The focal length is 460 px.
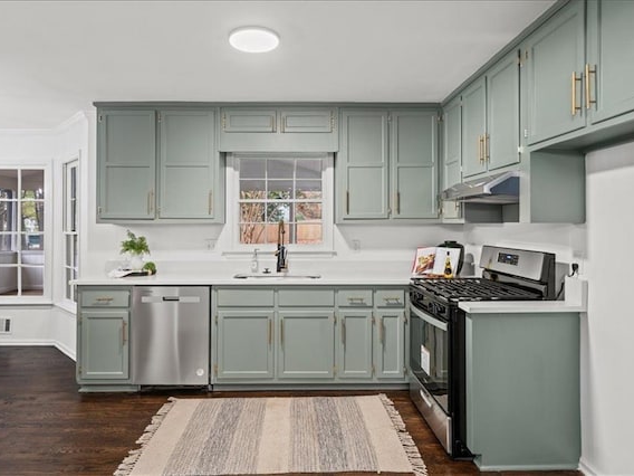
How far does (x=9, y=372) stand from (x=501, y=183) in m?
4.37

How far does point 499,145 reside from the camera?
2951 millimetres

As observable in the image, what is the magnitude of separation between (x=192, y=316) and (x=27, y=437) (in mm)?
1304

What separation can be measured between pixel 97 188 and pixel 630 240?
3832 millimetres

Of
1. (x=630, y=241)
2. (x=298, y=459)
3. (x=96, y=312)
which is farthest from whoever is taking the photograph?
(x=96, y=312)

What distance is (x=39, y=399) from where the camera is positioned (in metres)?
3.52

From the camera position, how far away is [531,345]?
2594 mm

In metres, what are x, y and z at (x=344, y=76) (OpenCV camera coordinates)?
(0.20, -1.17, 3.38)

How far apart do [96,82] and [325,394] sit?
297 centimetres

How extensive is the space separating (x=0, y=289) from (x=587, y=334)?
572 cm

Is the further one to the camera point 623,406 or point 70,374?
point 70,374

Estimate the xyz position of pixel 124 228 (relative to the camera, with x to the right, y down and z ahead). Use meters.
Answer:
(-1.79, -0.09, 4.30)

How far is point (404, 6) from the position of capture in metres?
2.36

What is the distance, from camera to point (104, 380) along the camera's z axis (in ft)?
12.1

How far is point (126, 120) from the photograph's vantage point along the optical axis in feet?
13.0

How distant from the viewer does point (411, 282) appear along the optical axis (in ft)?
11.8

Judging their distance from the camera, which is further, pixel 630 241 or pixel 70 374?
pixel 70 374

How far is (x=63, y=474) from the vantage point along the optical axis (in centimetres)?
249

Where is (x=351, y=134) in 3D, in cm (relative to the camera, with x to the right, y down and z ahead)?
(30, -90, 406)

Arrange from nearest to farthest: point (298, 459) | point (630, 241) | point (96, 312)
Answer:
point (630, 241) → point (298, 459) → point (96, 312)

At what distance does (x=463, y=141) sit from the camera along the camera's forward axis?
3593 mm

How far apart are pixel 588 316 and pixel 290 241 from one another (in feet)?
8.39
